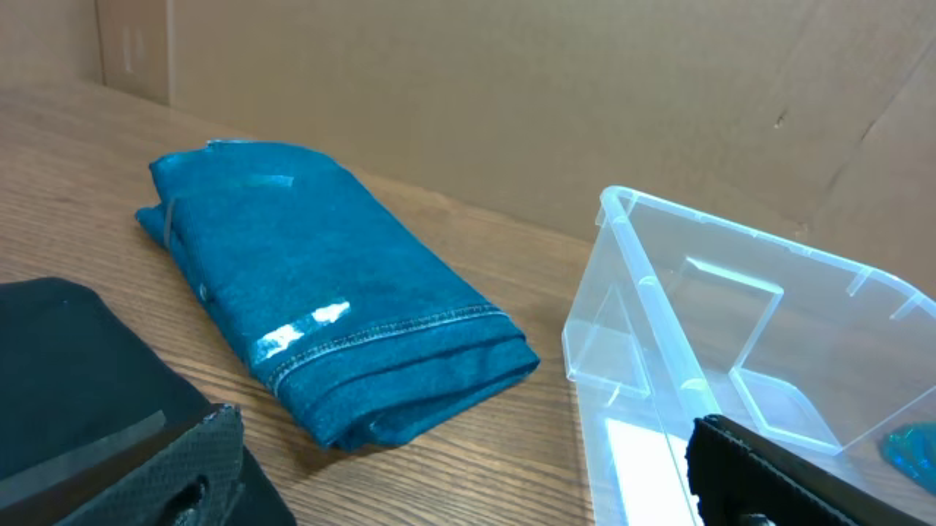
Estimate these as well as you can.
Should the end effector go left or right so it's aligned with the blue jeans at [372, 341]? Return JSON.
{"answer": "left"}
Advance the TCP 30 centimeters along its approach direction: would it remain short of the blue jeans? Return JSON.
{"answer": false}
